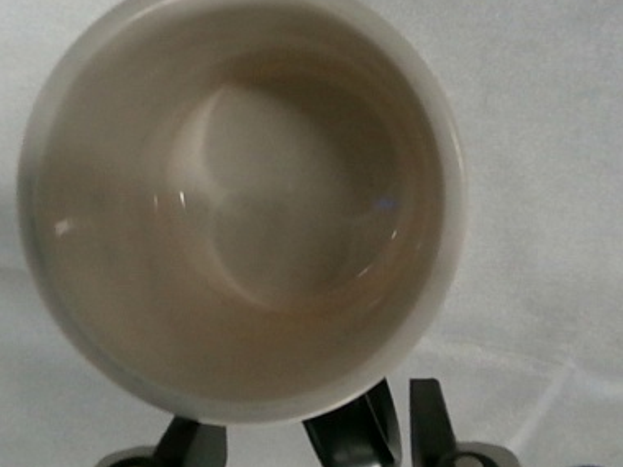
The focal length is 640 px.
How far is the mug beyond where the jaws currently end, along the gripper axis?
[A] 2.2 cm
[B] 9.5 cm
[C] 4.5 cm
[D] 20.1 cm

C

To point the jaws dead-on at the mug, how much should they move horizontally and vertically in the tool frame?
[A] right: 2.6 cm / up: 5.0 cm
[B] left: 2.6 cm / down: 5.0 cm
[C] right: 2.6 cm / down: 5.0 cm
[D] left: 2.6 cm / up: 5.0 cm

D

